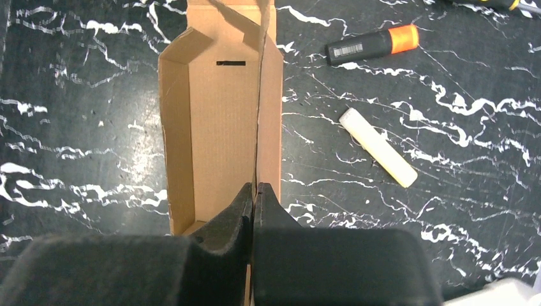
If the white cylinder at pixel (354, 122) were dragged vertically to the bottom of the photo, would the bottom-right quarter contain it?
yes
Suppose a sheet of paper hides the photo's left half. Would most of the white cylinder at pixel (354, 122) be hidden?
no
